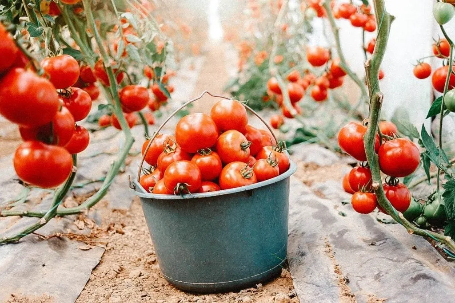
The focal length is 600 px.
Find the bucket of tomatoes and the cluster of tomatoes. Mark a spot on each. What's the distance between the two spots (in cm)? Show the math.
Bucket of tomatoes: pixel (216, 199), depth ≈ 105.2 cm
Cluster of tomatoes: pixel (212, 154), depth ≈ 108.9 cm
Difference across the image ≈ 8.0 cm
Depth difference = 108.9 - 105.2 = 3.7 cm
Straight-line distance = √(difference across the image² + depth difference²) = √(8.0² + 3.7²) = 8.8 cm
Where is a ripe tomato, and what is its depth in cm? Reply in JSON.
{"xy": [42, 164], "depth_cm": 79.6}
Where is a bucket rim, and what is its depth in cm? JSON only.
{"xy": [217, 193], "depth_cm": 103.3}
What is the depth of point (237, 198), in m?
1.060
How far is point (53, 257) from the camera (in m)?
1.214
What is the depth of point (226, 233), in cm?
107.7
